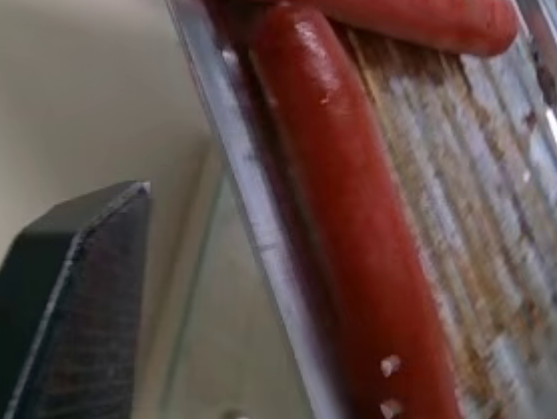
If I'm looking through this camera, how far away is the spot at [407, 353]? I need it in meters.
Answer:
0.133 m.
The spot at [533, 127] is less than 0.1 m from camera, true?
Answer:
No.
